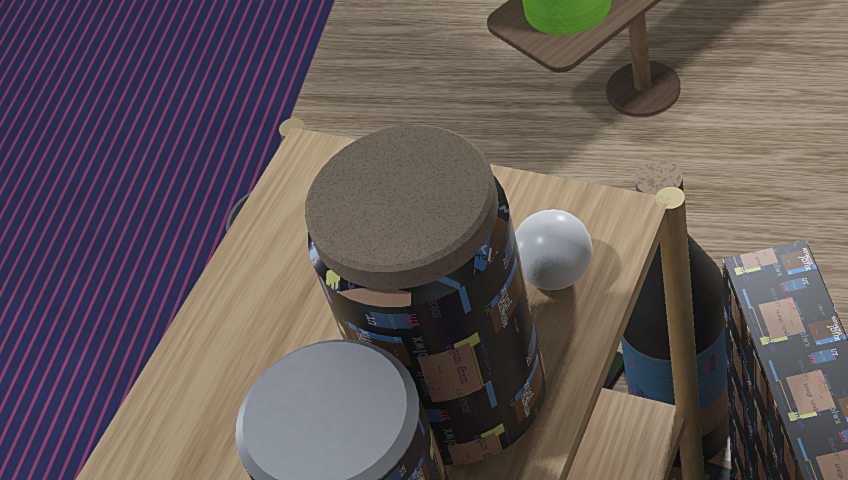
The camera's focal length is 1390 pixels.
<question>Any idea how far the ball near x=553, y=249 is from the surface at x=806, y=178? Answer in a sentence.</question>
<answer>The vector from the ball near x=553, y=249 to the surface at x=806, y=178 has a length of 650 mm.</answer>
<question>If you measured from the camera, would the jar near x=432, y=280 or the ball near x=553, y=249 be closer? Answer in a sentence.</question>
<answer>Between the jar near x=432, y=280 and the ball near x=553, y=249, the one more in the foreground is the jar.</answer>
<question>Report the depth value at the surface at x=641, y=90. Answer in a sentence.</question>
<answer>Looking through the camera, the surface at x=641, y=90 is about 1346 mm away.</answer>
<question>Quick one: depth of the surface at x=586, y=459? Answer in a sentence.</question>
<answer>The distance between the lens and the surface at x=586, y=459 is 866 mm.</answer>
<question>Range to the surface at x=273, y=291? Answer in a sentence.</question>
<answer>In this image, the depth of the surface at x=273, y=291 is roughly 732 mm.</answer>
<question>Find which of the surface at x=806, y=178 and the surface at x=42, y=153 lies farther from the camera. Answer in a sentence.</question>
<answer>Of the surface at x=806, y=178 and the surface at x=42, y=153, the one with the larger depth is the surface at x=42, y=153.</answer>
